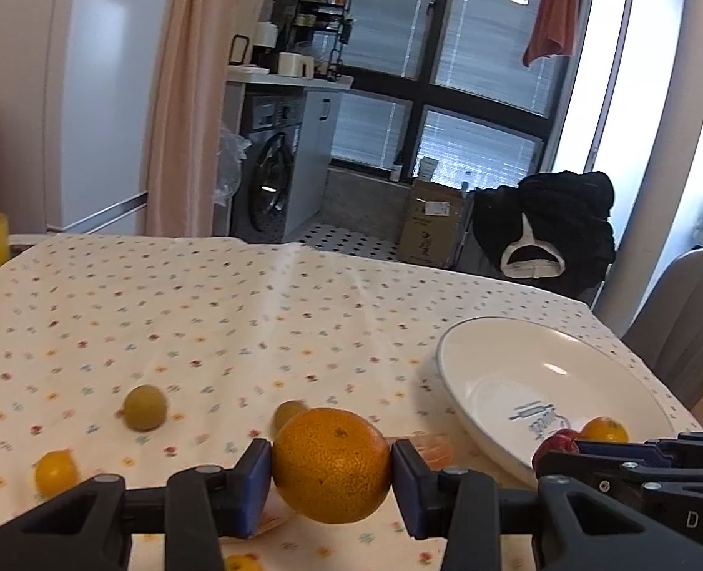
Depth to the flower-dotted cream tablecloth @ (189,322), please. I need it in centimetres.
Roughly 35.6 cm.

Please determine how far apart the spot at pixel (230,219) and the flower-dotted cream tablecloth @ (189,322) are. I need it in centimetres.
135.4 cm or so.

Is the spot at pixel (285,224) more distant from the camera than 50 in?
Yes.

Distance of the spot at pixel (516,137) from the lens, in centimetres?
Looks like 260.7 cm.

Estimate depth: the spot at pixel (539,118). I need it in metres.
The spot at pixel (539,118) sits about 2.486 m away.

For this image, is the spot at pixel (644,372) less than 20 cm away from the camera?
No.

